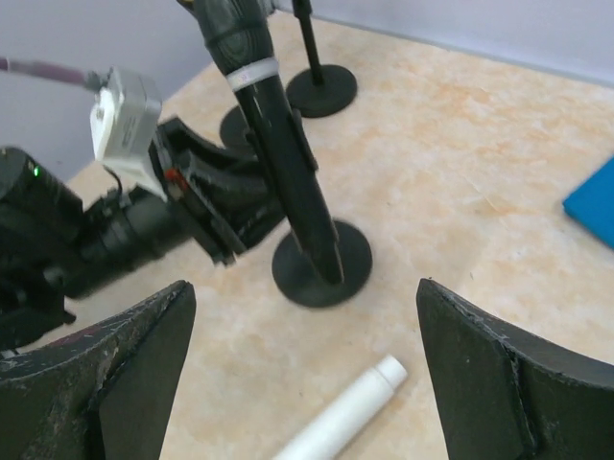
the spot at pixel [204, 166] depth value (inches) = 11.3
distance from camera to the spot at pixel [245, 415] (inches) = 15.4
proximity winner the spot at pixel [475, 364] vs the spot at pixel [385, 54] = spot at pixel [475, 364]
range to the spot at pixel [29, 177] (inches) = 9.9
